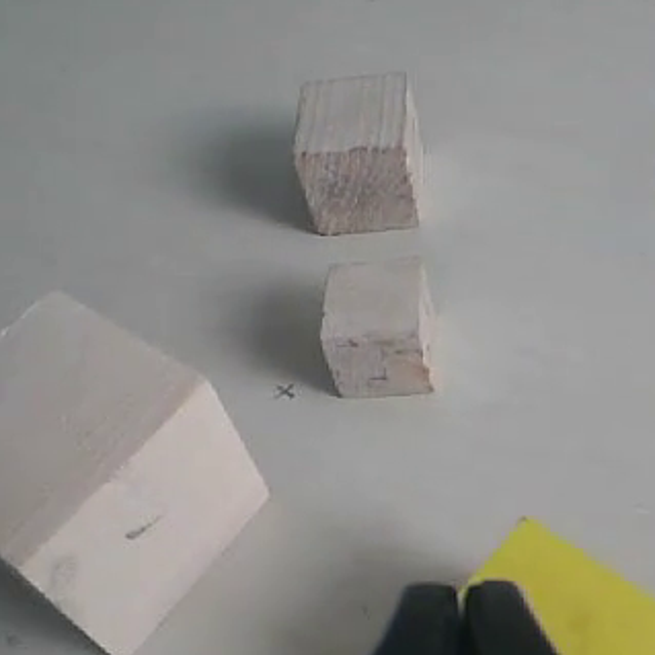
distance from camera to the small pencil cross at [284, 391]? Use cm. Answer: Estimated at 42.3 centimetres.
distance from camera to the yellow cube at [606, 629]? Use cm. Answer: Estimated at 28.1 centimetres.
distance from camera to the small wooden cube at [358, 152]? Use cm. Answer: Estimated at 42.9 centimetres.
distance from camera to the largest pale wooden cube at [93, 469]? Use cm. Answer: Estimated at 31.3 centimetres.
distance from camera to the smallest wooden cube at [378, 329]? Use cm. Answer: Estimated at 38.6 centimetres.
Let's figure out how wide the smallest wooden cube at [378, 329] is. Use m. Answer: Just about 0.043 metres.
